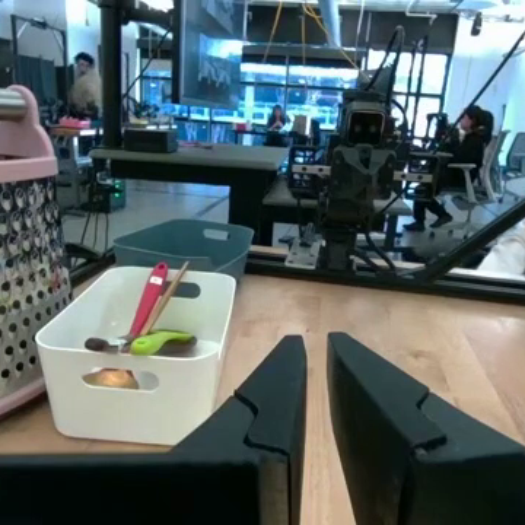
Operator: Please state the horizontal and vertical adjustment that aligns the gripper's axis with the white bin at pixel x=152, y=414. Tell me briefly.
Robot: You'd move 3.8 inches to the left and 6.7 inches down.
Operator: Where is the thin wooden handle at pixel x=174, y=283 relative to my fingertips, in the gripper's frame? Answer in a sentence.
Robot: You'd move 4.3 inches to the left, 5.0 inches down and 14.1 inches forward.
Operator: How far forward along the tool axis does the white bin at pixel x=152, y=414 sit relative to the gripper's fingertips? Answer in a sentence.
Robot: The fingertips would draw level with the white bin at pixel x=152, y=414 after a forward move of 7.8 inches.
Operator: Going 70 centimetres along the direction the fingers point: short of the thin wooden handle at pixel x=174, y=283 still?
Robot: No.
